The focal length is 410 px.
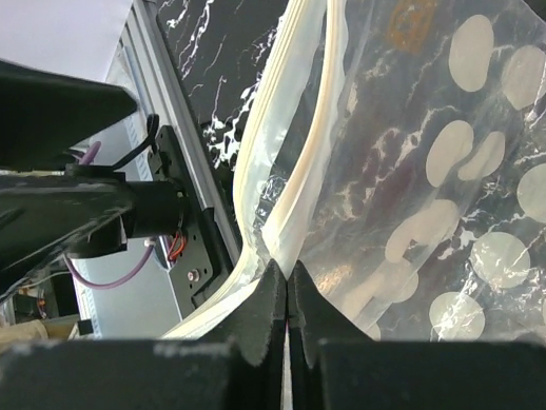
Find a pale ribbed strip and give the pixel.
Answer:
[258,133]

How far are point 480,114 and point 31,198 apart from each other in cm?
20.8

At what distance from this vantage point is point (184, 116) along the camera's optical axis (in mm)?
481

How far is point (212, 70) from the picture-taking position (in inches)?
16.98

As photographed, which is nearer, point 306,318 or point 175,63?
point 306,318

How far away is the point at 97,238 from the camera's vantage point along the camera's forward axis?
38.5 centimetres

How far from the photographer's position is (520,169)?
0.203 m

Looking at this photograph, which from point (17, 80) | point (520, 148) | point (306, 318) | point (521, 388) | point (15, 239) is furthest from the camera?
point (520, 148)

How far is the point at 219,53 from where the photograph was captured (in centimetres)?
41.9

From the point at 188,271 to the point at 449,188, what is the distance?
1.057 feet

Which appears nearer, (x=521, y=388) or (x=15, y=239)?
(x=521, y=388)

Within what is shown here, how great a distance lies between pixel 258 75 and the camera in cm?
37.0

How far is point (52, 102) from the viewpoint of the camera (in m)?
0.190

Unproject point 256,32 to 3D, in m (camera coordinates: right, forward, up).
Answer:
(-0.014, 0.371, 0.154)

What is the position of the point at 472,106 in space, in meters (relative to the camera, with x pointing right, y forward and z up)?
(0.104, 0.211, 0.051)

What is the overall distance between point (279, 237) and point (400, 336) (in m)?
0.171

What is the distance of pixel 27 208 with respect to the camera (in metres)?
0.148

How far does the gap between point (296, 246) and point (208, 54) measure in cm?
36.0
